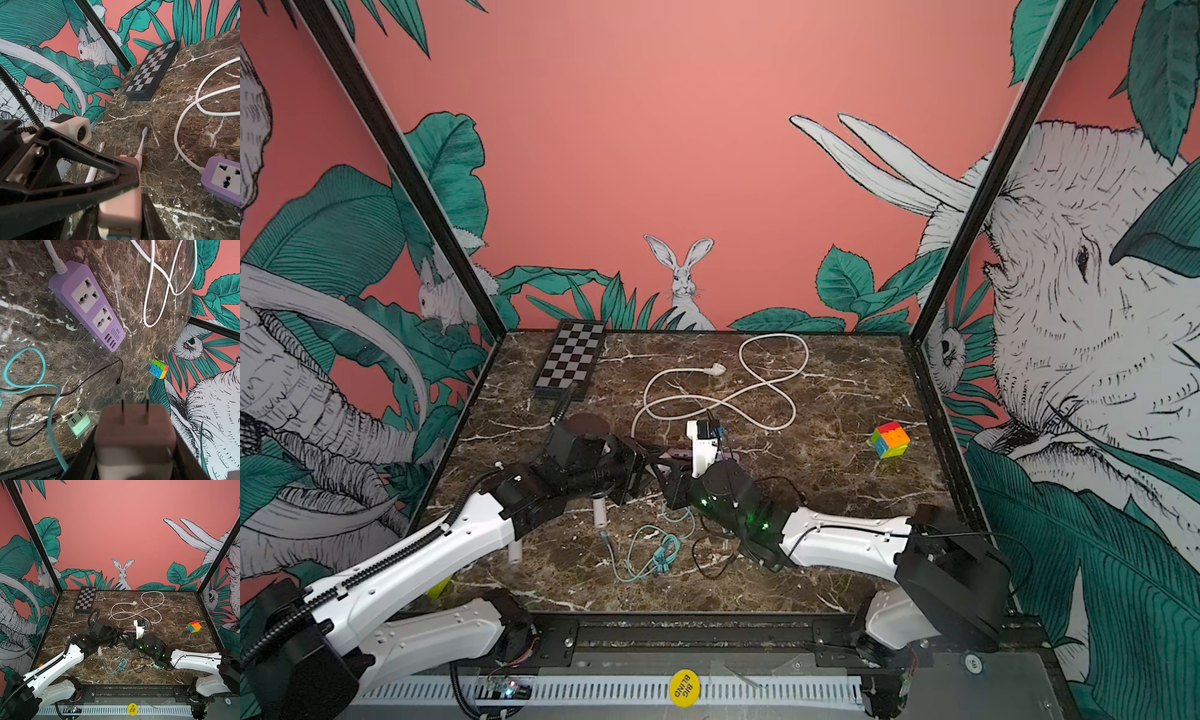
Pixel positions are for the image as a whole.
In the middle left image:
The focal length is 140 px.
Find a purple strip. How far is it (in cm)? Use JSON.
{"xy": [87, 306], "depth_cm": 20.2}
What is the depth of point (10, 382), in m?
0.186
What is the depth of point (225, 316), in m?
0.707
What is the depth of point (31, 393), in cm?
21.9
